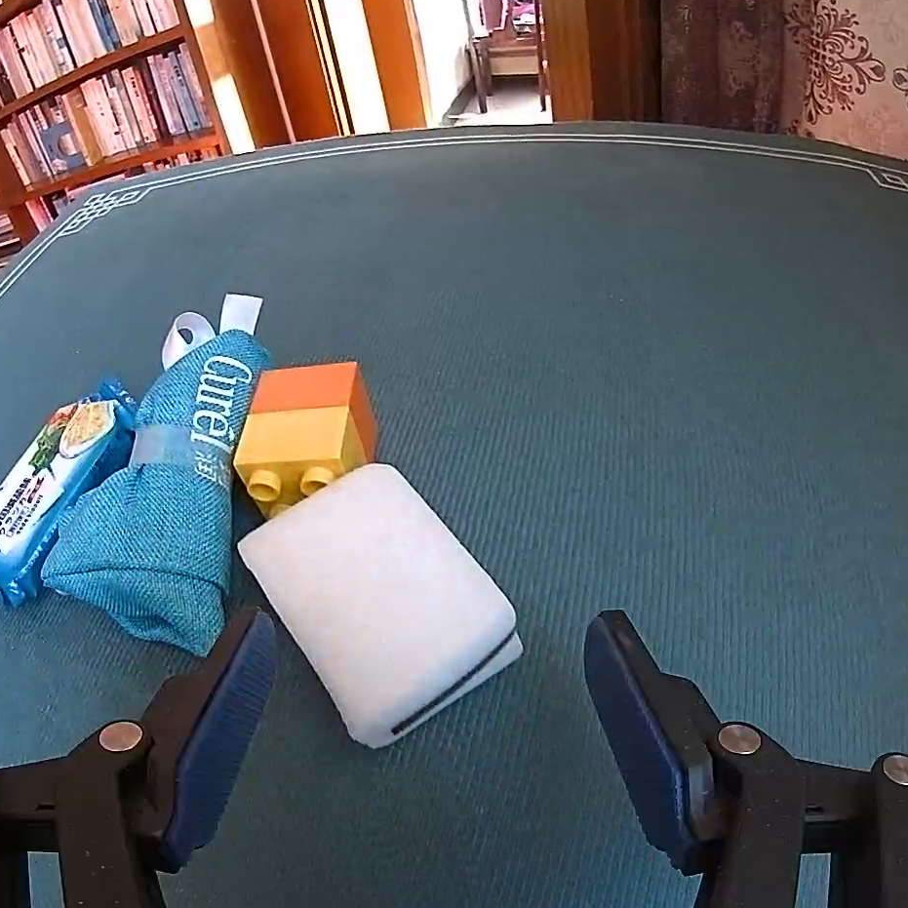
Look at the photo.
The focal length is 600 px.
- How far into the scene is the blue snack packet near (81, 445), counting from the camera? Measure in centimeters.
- 19.3 centimeters
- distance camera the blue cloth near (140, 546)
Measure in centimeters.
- 13.8 centimeters
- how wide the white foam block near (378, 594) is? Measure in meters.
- 0.043 meters
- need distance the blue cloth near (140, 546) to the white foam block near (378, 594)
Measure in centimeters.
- 6.3 centimeters
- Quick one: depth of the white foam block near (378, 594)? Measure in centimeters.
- 13.0 centimeters
